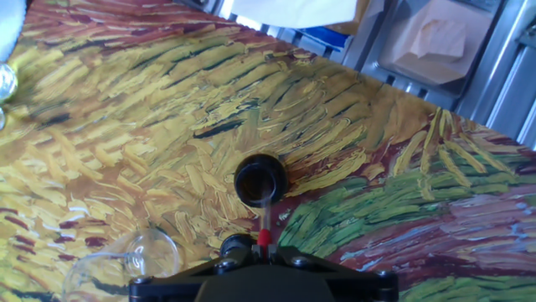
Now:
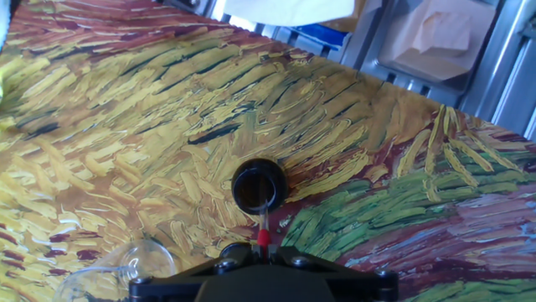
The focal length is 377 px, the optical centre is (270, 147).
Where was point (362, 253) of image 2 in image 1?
[357, 247]
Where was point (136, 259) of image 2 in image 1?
[142, 247]
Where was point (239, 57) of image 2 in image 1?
[244, 55]
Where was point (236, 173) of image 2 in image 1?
[239, 167]
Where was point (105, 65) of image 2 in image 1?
[115, 59]
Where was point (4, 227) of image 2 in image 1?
[16, 213]
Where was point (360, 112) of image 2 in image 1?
[359, 112]
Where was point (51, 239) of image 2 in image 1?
[61, 226]
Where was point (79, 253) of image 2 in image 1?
[87, 240]
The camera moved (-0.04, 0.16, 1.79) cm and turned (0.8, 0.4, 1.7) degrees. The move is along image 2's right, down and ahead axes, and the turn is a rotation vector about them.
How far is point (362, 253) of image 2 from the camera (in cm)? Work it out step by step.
In image 1: (357, 247)
Lens distortion: small
With the camera's turn undone = (357, 247) rotated by (-0.8, -0.4, -1.7) degrees = (358, 250)
Disparity in x = 358 - 362 = -4 px, too small to triangulate
Depth by eye ≈ 42.7 cm
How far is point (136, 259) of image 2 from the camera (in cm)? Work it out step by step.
In image 1: (142, 247)
Lens distortion: small
With the camera's turn undone = (142, 247) rotated by (-0.8, -0.4, -1.7) degrees = (142, 257)
Disparity in x = 142 - 136 = 6 px, too small to triangulate
Depth by eye ≈ 44.0 cm
